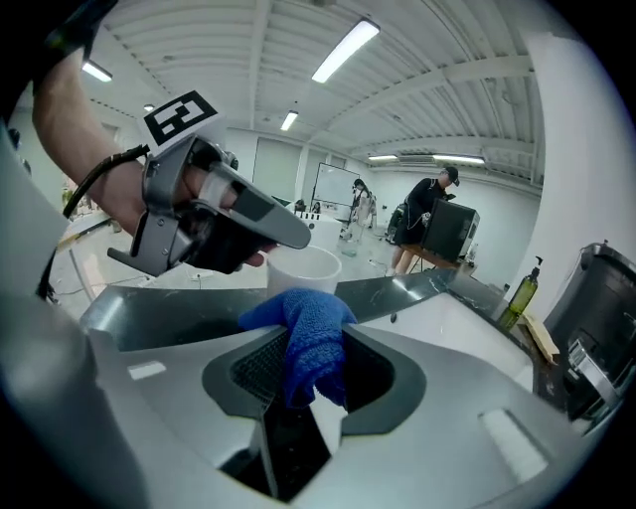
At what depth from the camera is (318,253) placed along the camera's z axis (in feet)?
0.583

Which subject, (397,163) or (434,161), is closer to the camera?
(434,161)

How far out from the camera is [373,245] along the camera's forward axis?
3.992 metres

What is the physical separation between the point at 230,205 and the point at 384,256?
137.96 inches

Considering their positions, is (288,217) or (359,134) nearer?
(288,217)

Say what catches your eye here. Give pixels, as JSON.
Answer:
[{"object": "blue fuzzy cloth", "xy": [308, 338]}]

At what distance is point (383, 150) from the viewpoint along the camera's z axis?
3.929m

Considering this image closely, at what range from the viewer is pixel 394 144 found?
3.524 meters

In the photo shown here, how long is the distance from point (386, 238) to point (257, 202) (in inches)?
217.14

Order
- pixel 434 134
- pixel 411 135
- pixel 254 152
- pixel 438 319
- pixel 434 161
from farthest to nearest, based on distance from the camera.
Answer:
pixel 254 152 → pixel 434 161 → pixel 411 135 → pixel 434 134 → pixel 438 319

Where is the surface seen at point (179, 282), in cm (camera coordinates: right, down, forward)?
(-156.4, 34.8, 132.5)

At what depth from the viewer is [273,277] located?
13.7cm

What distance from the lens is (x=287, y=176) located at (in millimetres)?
5038

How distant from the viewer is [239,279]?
1665 millimetres

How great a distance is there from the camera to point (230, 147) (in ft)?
13.136

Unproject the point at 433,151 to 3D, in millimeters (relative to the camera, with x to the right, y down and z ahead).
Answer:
(3290, -2852, 3147)

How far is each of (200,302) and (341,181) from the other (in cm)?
414.1

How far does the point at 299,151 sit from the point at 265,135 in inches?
51.11
